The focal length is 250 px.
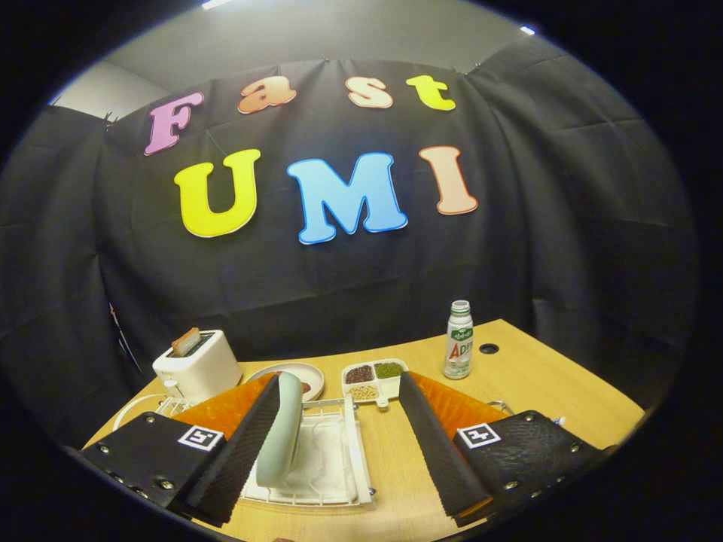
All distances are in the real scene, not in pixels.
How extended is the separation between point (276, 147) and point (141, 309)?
0.834 m

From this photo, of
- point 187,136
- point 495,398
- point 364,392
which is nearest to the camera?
point 495,398

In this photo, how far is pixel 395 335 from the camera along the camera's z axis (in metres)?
0.819

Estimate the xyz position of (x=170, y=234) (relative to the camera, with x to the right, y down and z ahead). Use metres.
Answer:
(-0.647, -0.154, 0.651)

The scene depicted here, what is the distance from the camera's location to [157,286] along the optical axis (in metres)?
0.646

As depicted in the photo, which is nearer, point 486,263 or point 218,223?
point 218,223

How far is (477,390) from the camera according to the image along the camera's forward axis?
40.8 cm

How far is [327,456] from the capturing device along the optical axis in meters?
0.277

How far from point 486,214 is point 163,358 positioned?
110.9cm

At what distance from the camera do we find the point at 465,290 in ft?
2.799

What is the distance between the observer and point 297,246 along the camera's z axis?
74.3 centimetres

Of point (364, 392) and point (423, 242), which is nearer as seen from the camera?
point (364, 392)

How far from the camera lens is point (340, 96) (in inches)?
28.93

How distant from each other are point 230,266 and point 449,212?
0.771 m

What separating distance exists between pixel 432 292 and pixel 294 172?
661 mm

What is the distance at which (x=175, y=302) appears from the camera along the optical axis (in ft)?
2.179

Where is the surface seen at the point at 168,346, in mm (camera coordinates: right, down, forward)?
(-702, 313, 657)

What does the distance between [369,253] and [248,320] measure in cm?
46.5

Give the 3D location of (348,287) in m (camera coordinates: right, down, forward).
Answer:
(-0.041, 0.061, 0.780)

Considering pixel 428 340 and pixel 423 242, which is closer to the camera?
pixel 428 340

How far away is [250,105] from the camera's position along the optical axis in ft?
2.218

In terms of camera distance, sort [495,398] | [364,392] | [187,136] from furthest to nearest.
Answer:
1. [187,136]
2. [364,392]
3. [495,398]

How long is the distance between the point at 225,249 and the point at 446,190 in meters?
0.798
